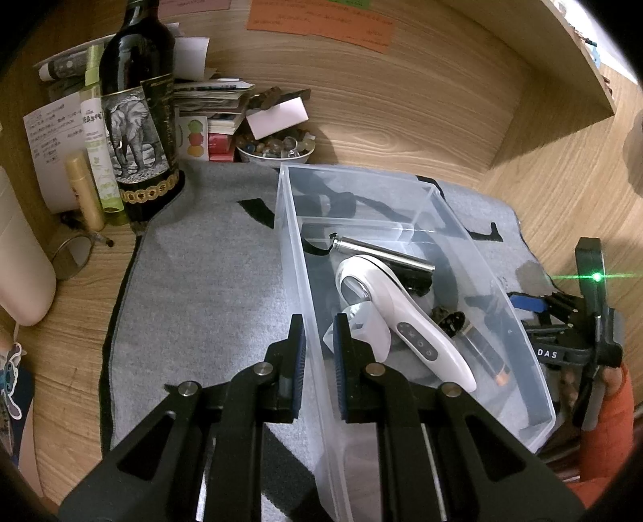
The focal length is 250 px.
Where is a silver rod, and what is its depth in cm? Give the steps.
Location: (347, 245)
Endpoints: (332, 241), (434, 268)
Size in the image = √((434 − 332)² + (268 − 241)²) = 106 px
Real size ≈ 10.3 cm
Depth = focal length × real size / size in the image = 250 × 10.3 / 106 = 24.3 cm
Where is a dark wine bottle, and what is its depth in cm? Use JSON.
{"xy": [141, 138], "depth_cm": 14.3}
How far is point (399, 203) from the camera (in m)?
0.242
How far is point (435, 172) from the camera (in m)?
0.447
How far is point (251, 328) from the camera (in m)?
0.176
